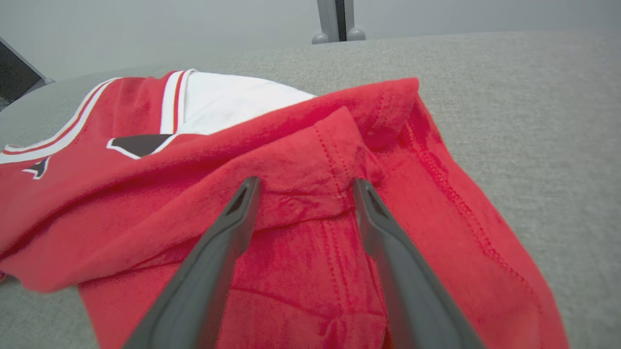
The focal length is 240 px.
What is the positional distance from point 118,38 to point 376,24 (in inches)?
26.61

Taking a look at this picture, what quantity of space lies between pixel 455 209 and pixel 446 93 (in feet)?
0.313

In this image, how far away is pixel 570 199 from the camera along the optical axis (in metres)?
0.107

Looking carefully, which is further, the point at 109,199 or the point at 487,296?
the point at 109,199

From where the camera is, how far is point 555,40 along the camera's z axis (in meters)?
0.196

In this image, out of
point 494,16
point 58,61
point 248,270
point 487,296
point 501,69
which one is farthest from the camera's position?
point 58,61

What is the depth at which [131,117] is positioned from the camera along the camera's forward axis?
166 mm

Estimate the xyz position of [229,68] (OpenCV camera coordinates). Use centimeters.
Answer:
(-8.6, -11.2, 25.5)

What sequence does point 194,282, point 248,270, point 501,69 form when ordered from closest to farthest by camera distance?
point 194,282 → point 248,270 → point 501,69

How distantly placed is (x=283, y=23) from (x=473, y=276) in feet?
1.898

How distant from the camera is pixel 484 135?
0.138m

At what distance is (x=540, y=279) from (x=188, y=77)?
0.776 feet

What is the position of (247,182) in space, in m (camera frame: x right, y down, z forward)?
(-0.026, 0.005, 0.099)

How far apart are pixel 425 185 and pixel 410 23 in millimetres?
495

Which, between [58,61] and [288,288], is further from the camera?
[58,61]

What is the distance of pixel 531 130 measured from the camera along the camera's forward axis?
0.443 ft

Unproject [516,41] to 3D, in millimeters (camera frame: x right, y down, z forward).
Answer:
(186, -116, 204)

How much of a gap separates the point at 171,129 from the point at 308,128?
4.28 inches

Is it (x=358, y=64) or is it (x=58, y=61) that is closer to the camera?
(x=358, y=64)

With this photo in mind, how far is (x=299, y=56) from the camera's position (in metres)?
0.248

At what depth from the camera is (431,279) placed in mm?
62

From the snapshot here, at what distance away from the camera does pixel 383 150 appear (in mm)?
132

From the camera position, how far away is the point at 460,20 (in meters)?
0.450
